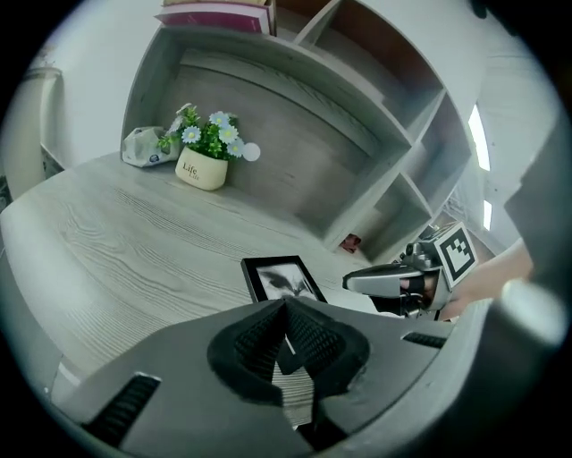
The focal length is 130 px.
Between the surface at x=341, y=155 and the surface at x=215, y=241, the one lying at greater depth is the surface at x=341, y=155.
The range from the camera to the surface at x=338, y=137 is 317 millimeters.
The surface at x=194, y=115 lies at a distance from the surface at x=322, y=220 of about 461 millimeters.
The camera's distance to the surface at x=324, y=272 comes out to 284 millimeters.
